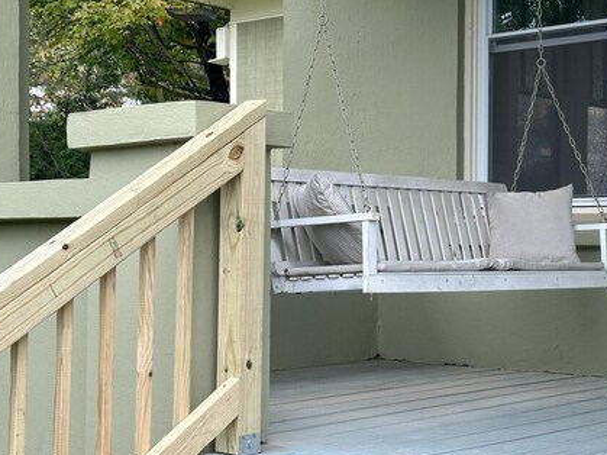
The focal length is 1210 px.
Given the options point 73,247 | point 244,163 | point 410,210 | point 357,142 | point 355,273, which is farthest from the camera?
point 357,142

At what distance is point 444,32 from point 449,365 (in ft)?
5.74

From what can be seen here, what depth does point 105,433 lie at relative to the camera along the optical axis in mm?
3227

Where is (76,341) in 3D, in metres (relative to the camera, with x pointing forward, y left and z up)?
(4.20, 0.79, -0.39)

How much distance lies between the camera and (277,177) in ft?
17.3

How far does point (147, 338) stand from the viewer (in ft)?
11.0

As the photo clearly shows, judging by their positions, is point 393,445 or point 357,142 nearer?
point 393,445

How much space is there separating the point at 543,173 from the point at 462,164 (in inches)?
18.7

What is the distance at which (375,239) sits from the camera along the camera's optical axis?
179 inches

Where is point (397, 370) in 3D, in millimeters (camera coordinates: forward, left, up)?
(6104, -475, -720)

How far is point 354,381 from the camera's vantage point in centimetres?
561

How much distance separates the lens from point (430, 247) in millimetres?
5617

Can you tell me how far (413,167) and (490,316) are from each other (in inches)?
35.4

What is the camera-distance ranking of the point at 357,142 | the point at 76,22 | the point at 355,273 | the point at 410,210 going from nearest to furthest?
the point at 355,273, the point at 410,210, the point at 357,142, the point at 76,22

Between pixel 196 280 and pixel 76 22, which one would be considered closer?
pixel 196 280

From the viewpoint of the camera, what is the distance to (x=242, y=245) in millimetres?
3652

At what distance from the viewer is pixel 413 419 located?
4393 mm

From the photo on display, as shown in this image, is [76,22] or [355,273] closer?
[355,273]

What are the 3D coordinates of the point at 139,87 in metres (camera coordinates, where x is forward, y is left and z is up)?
(14.50, 1.95, 1.67)

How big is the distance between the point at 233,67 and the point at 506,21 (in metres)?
4.55

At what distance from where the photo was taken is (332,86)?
6818 mm

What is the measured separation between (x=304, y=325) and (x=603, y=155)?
1741 mm

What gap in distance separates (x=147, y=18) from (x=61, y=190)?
27.9ft
